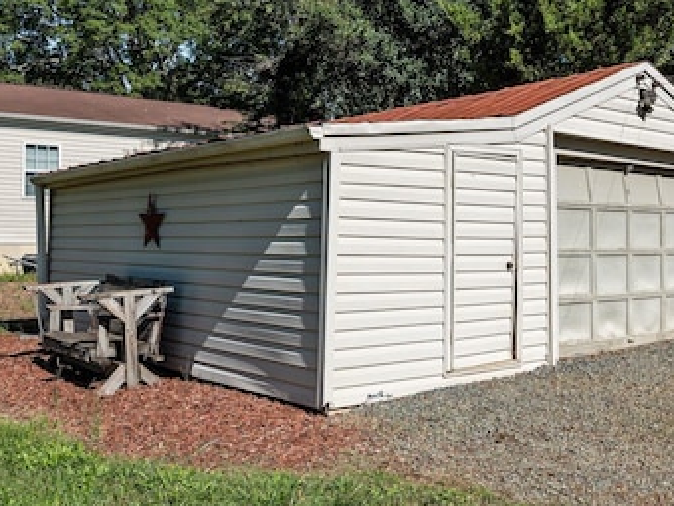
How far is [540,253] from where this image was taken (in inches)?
279

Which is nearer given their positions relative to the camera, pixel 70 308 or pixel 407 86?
pixel 70 308

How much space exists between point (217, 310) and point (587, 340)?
12.1 feet

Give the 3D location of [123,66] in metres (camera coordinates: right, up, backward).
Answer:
(-8.49, 7.50, -32.15)

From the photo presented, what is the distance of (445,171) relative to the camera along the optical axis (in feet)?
20.7

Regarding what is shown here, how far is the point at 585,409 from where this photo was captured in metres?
5.69

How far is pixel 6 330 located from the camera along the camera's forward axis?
10.1 meters

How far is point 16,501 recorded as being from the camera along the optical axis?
3960 millimetres

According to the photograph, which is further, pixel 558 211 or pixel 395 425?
pixel 558 211

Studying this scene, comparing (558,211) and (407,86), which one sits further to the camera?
(407,86)

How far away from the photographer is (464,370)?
21.3 feet

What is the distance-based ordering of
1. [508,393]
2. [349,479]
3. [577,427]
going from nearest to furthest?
[349,479], [577,427], [508,393]

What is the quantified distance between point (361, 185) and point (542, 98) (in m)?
2.35

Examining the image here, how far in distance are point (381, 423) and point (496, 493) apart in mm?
1500

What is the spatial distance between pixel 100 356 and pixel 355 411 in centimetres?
228

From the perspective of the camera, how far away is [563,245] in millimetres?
7627

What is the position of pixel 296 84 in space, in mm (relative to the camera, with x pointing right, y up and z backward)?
(-842, 3570, -16684)

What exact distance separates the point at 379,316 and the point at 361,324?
18 cm

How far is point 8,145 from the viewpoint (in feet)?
58.8

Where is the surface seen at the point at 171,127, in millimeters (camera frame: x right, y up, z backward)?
(-4054, 3098, -19779)

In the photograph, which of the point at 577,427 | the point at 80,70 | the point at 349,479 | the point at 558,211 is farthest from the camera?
the point at 80,70

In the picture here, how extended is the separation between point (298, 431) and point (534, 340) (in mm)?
2718

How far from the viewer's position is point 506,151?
6.80 metres
